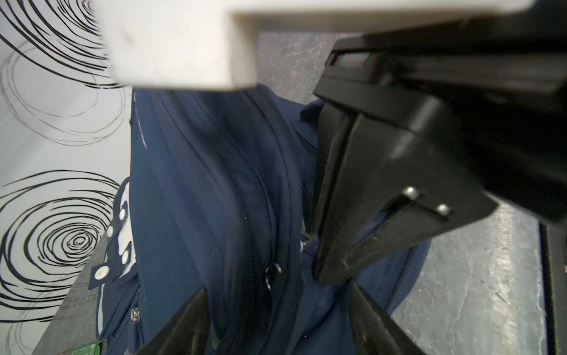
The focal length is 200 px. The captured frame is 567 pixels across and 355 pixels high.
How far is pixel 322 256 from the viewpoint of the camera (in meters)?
0.098

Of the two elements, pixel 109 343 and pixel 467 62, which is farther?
pixel 109 343

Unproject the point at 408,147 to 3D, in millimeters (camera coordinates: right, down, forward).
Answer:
(34, -8, 53)

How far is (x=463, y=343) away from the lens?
16.9cm

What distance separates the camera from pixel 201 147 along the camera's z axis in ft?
0.353

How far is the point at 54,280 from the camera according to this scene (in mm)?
452

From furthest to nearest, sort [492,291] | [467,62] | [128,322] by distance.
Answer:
[128,322]
[492,291]
[467,62]

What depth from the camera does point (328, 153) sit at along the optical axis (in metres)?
0.088

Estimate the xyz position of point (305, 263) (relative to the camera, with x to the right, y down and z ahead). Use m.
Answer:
(0.013, 0.041, 0.106)

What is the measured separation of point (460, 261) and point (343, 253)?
177 mm

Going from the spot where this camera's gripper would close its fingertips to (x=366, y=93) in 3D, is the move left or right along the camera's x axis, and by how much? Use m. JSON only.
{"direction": "right", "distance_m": 0.030}

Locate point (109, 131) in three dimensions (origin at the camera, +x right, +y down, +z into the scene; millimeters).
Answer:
(-439, -118, 502)

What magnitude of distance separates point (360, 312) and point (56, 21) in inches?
27.46

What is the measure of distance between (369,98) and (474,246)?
0.718 feet

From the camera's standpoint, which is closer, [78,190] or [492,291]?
[492,291]

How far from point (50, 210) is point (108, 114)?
23.9 centimetres

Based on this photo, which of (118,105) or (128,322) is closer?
(128,322)

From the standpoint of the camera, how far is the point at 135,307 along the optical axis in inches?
9.67

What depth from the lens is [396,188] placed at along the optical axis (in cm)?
6.6

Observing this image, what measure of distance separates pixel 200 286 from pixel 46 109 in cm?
58.7

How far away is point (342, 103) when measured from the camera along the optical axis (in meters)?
0.078

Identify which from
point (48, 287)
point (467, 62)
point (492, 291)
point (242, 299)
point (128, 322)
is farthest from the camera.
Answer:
point (48, 287)

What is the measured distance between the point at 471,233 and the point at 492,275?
36 millimetres

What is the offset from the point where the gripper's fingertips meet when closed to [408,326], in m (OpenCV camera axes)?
(0.121, 0.078, 0.093)

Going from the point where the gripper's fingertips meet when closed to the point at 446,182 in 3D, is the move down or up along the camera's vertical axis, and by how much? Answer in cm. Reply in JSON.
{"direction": "up", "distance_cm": 5.0}

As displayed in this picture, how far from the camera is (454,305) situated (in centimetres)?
18.0

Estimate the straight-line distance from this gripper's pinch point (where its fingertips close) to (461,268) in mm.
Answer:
199
